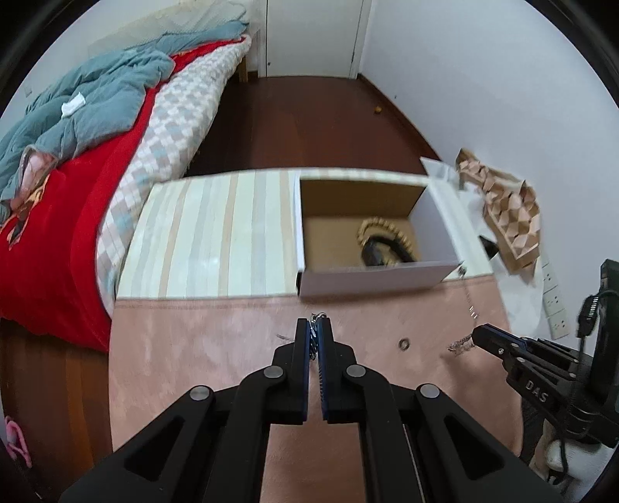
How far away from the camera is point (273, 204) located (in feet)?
1.08

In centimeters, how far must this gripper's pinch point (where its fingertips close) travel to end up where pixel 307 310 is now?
13.2

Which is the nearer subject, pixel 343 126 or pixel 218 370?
pixel 218 370

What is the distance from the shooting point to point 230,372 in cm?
22.0

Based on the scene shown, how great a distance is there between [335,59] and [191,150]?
2.05 meters

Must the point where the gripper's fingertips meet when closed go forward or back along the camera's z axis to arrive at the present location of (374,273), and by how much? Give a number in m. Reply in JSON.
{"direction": "forward", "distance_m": 0.091}

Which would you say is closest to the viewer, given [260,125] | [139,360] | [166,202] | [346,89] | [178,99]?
[139,360]

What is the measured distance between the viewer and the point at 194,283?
26.3cm

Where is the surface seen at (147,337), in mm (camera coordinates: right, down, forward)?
(-196, 90, 223)

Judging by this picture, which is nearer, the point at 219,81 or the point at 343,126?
the point at 219,81

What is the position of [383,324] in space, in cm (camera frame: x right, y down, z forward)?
(8.3, 7.2, 25.9)

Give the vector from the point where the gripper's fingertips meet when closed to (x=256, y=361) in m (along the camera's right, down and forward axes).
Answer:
(-0.057, 0.069, 0.098)

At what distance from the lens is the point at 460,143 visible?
2.902 ft

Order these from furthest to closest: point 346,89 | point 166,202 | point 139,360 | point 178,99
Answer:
point 346,89
point 178,99
point 166,202
point 139,360

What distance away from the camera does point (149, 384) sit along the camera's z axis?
19.7cm

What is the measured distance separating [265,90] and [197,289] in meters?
1.86

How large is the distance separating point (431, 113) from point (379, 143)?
0.38 m

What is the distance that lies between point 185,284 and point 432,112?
1.43 metres

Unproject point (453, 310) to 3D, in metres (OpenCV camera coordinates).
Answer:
(0.190, 0.064, 0.274)

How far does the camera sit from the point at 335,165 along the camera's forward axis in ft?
3.44

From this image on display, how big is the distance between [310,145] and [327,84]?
1.08 m

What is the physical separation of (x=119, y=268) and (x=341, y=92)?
6.399 feet

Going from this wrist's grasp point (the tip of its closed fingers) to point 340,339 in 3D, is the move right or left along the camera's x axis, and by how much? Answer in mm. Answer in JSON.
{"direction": "right", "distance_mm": 32}

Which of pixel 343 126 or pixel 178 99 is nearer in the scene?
pixel 178 99

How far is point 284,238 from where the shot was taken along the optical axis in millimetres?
303

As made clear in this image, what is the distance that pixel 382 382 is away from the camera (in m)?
0.06

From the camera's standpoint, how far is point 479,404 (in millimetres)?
211
